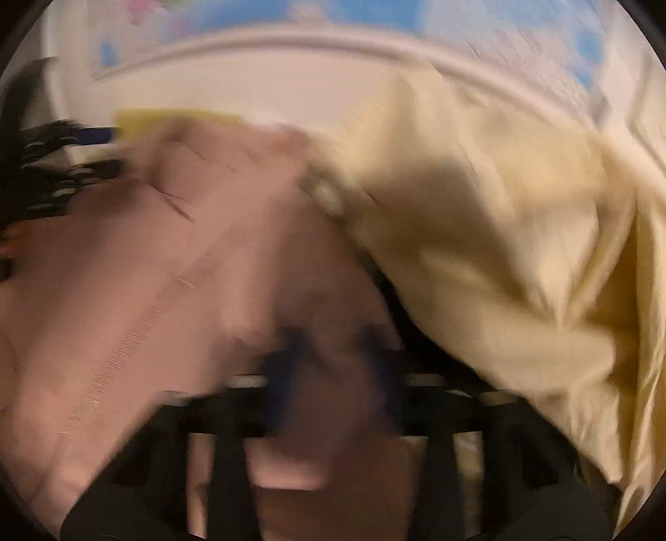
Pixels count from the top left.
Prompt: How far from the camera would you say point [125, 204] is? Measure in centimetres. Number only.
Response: 18

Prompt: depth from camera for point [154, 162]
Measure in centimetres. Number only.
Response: 21

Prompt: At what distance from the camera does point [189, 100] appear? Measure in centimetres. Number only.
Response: 30

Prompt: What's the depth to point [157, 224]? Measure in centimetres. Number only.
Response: 18

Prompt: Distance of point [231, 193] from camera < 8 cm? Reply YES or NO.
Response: NO

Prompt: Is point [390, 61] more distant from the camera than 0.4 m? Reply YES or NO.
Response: NO

